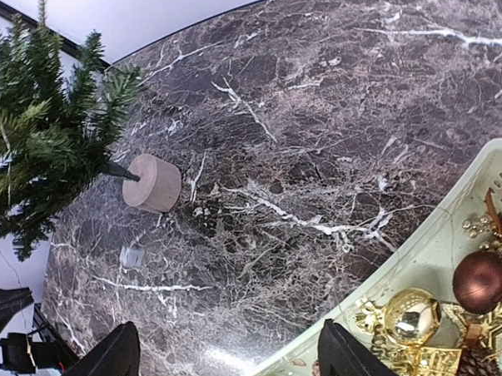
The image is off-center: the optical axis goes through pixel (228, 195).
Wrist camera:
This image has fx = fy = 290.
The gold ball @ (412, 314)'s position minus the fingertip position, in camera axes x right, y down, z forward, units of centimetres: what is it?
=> (13.6, 3.5, 7.5)
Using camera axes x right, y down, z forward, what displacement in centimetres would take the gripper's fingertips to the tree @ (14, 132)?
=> (-16.8, -10.2, 8.3)
